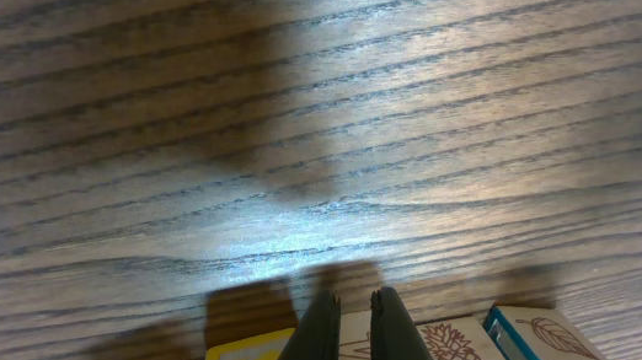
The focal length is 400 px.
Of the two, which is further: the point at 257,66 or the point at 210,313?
the point at 210,313

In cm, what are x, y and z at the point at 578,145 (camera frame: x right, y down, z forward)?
(8.3, -1.1, 12.1)

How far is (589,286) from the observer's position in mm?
150

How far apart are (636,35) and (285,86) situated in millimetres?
103

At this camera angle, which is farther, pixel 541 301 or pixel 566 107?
pixel 541 301

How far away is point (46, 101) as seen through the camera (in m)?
0.09

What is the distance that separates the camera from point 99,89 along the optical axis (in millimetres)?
94

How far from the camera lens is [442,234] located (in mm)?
127

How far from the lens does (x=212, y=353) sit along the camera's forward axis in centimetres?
12.7

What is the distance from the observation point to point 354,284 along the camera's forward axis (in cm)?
12.9

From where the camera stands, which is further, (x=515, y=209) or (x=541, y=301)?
(x=541, y=301)

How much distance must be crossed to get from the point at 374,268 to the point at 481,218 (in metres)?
0.04

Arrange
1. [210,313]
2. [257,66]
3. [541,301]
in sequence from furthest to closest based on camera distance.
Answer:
[541,301]
[210,313]
[257,66]

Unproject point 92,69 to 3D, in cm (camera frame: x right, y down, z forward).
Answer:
(-5.1, -2.5, 9.2)

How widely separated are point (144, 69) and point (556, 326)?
0.15m

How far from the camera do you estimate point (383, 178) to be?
0.377 feet

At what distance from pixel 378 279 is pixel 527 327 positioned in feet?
0.18

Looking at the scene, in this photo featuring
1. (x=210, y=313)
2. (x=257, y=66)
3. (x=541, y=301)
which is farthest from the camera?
(x=541, y=301)

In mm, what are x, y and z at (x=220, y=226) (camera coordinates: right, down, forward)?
(-27, 13, 113)

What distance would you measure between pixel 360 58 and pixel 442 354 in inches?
3.78

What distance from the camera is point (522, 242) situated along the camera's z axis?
0.13 metres

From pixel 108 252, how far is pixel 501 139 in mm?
115

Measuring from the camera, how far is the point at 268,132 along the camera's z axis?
0.341 ft
